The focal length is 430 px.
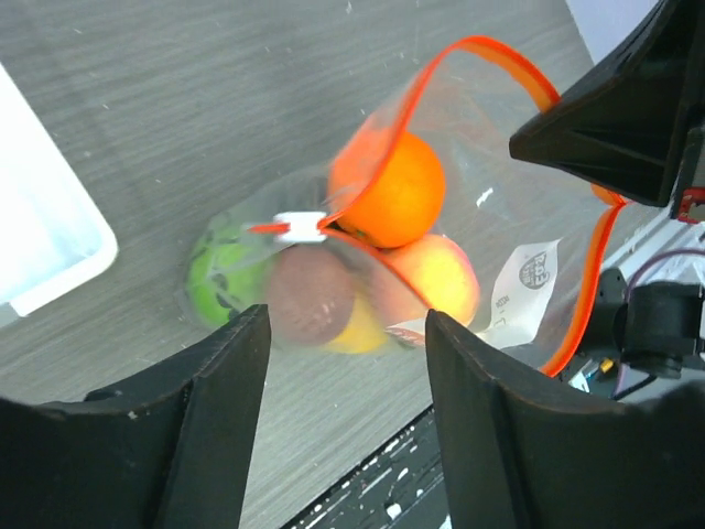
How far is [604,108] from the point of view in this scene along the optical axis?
18.4cm

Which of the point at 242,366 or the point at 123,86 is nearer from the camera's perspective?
the point at 242,366

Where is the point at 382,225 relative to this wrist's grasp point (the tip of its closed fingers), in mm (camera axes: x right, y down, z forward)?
(20, -42, 114)

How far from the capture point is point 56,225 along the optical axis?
0.320m

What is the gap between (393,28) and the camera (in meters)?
0.464

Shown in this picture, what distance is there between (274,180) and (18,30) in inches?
8.68

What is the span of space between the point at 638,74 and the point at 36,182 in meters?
0.377

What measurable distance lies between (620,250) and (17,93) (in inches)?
25.51

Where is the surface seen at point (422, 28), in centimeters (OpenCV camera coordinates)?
(7.8, -26.6, 47.9)

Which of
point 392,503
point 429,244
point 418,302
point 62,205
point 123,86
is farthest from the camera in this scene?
point 392,503

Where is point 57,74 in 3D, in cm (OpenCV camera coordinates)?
(-23.0, -15.0, 33.3)

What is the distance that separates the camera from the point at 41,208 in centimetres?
31.7

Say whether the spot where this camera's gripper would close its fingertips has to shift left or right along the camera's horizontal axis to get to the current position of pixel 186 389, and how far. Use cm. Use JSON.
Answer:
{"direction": "left", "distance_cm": 2.8}

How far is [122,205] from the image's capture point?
0.342m

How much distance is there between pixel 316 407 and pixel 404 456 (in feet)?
0.344

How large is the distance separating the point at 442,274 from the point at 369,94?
0.842 ft

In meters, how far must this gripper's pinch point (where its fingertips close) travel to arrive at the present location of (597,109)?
0.143

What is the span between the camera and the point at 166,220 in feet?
1.161

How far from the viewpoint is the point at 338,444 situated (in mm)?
393

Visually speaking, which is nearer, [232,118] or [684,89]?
[684,89]

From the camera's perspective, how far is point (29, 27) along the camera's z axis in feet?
1.079

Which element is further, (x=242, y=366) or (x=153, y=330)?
(x=153, y=330)

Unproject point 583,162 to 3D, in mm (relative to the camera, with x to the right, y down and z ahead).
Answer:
(114, -51, 212)

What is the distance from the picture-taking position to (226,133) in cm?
38.1

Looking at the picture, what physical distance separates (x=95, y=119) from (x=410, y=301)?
0.950 feet

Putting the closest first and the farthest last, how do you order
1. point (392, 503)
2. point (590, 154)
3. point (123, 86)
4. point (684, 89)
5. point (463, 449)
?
point (463, 449), point (684, 89), point (590, 154), point (123, 86), point (392, 503)

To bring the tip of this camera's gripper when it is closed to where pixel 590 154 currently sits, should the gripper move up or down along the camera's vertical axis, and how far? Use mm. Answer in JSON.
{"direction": "up", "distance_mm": 70}
